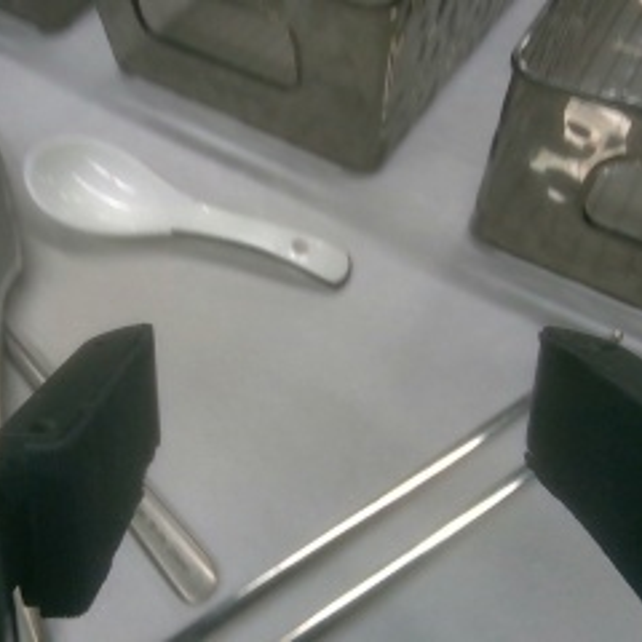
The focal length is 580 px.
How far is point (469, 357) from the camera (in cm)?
20.4
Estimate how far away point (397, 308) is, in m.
0.21
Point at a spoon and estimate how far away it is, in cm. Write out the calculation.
Location: (167, 207)
Opposite edges: (24, 161), (340, 287)
Span in pixels = √((340 - 24)² + (287 - 161)²) = 340 px
Real span ≈ 14.1 cm
Distance from the camera = focal length · real span / span in pixels = 580 · 14.1 / 340 = 24.1 cm
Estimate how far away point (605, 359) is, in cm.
8.5
